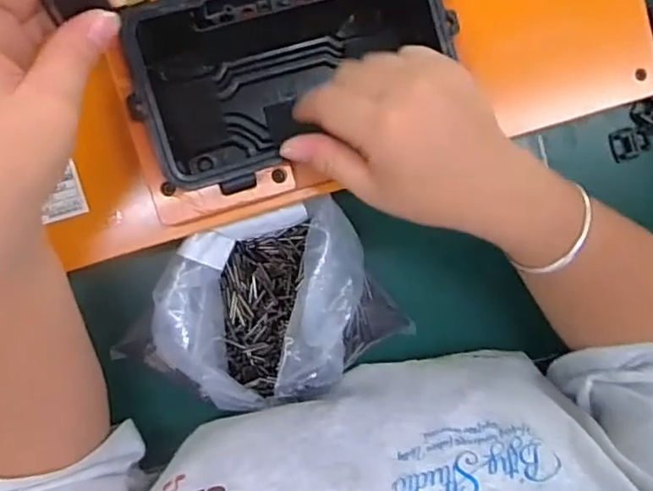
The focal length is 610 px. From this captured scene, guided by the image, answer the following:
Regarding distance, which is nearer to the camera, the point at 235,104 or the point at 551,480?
the point at 551,480

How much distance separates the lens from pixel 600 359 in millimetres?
403

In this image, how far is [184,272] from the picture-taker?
384 mm

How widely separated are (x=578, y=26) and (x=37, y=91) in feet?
1.063

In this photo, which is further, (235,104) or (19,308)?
(235,104)

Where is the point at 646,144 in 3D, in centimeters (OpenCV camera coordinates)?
(25.1, -7.9, 47.6)

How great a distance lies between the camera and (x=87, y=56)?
25.5 centimetres

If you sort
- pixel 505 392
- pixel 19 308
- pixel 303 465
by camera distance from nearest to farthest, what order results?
pixel 19 308 → pixel 303 465 → pixel 505 392

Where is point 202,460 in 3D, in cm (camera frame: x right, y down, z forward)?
(-7.1, 12.2, 34.7)

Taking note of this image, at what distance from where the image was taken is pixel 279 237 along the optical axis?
0.419m

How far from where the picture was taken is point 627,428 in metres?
0.347

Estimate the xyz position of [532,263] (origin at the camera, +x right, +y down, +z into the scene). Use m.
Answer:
(0.120, 0.011, 0.355)

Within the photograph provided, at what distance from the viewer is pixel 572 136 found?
0.468 m

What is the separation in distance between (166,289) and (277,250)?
0.080 meters

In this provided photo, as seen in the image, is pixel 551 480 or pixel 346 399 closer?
pixel 551 480

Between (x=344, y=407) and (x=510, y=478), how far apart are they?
0.102 metres

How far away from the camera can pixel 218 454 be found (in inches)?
13.72

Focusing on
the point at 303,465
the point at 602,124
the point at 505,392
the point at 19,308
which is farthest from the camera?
the point at 602,124

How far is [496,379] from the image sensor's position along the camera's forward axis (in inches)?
15.11

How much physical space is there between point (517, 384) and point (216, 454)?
18.9cm

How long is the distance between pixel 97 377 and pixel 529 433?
252 mm

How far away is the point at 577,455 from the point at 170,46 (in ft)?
1.135

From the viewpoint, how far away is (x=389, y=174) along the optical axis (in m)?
0.313
